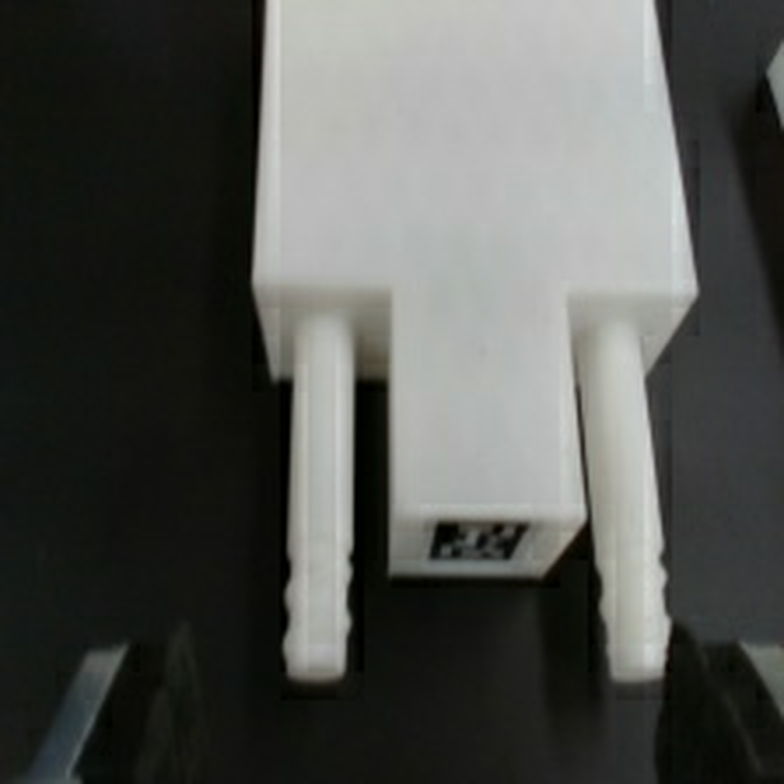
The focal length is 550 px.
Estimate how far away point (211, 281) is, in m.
0.155
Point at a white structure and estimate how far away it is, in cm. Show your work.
Position in the image: (470, 208)
Endpoints: (267, 339), (666, 339)
Size in the image = 666 - 267 = 399 px
Real size ≈ 9.8 cm
Distance = focal length × real size / size in the image = 550 × 9.8 / 399 = 13.5 cm
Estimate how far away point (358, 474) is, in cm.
14.4
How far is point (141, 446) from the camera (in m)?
0.143
